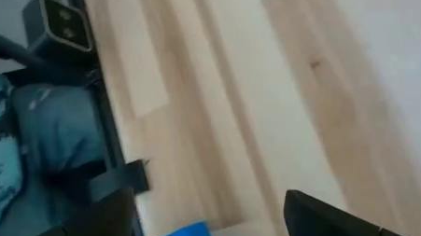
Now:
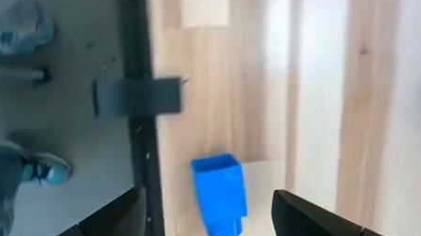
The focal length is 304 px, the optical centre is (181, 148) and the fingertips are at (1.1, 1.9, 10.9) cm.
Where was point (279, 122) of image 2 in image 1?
[246, 177]
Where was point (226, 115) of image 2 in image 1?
[190, 182]
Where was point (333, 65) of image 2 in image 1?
[283, 89]
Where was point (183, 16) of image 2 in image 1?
[134, 107]
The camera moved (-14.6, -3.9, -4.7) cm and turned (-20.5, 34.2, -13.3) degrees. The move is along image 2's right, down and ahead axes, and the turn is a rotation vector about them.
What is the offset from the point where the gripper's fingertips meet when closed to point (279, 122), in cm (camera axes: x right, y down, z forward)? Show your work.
In image 1: (246, 177)
Lens distortion: small
With the camera's turn undone = (246, 177) rotated by (20.5, -34.2, 13.3) degrees = (61, 55)
Parallax in x = 61 - 279 = -218 px
Pixels from centre = 61 - 181 = -120 px
Depth = (focal length * move right - pixels from centre * move ahead) / parallax = (304 * (-14.6) - (-120) * (-4.7)) / (-218) = (-4438.4 - 564) / (-218) = -5002.4 / (-218) = 22.9 cm
Right of the camera = (x - centre x) * depth / focal length = (279 - 181) * 22.9 / 304 = 7.4 cm
Down from the camera = (y - centre y) * depth / focal length = (122 - 148) * 22.9 / 304 = -2.0 cm
From the fingertips = (right, down, depth) - fingertips = (7.4, -2.0, 22.9) - (1.1, 1.9, 10.9) = (6.3, -3.9, 12.0) cm
Is that point where the fingertips would close? no
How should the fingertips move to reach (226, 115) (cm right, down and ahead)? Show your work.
In image 1: (190, 182)
Lens distortion: small
With the camera's turn undone = (190, 182) rotated by (20.5, -34.2, 13.3) degrees = (-12, 41)
Parallax in x = -12 - 226 = -238 px
Pixels from centre = -12 - 181 = -193 px
Depth = (focal length * move right - pixels from centre * move ahead) / parallax = (304 * (-14.6) - (-193) * (-4.7)) / (-238) = (-4438.4 - 907.1) / (-238) = -5345.5 / (-238) = 22.5 cm
Right of the camera = (x - centre x) * depth / focal length = (226 - 181) * 22.5 / 304 = 3.3 cm
Down from the camera = (y - centre y) * depth / focal length = (115 - 148) * 22.5 / 304 = -2.4 cm
From the fingertips = (right, down, depth) - fingertips = (3.3, -2.4, 22.5) - (1.1, 1.9, 10.9) = (2.2, -4.3, 11.6) cm
Is that point where the fingertips would close? no
